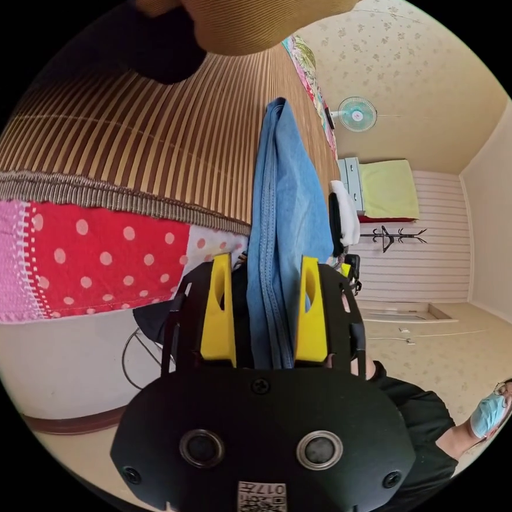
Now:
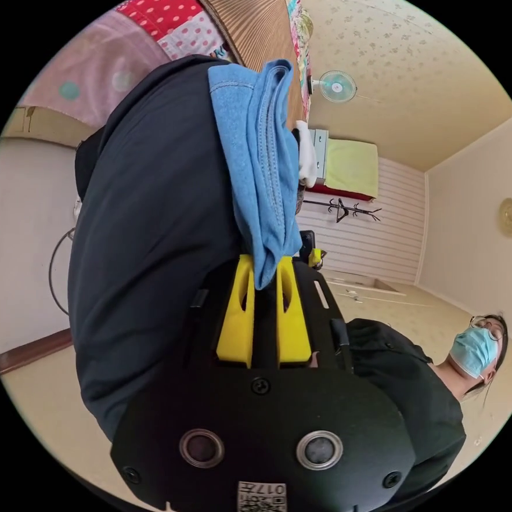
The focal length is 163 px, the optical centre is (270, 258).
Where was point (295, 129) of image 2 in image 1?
[331, 196]
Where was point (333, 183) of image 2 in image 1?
[374, 212]
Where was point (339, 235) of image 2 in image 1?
[387, 264]
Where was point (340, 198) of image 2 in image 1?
[383, 225]
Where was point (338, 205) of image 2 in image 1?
[383, 233]
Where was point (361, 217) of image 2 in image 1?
[407, 241]
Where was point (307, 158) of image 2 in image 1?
[349, 225]
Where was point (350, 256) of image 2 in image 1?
[401, 283]
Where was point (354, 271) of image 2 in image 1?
[407, 299]
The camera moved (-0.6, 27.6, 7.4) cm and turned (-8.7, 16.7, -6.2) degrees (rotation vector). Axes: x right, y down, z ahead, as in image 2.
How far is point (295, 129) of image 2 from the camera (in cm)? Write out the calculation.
In image 1: (331, 196)
Lens distortion: too large to triangulate
Depth by eye ≈ 71.6 cm
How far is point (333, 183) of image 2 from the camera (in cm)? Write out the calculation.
In image 1: (374, 212)
Lens distortion: too large to triangulate
Depth by eye ≈ 227.1 cm
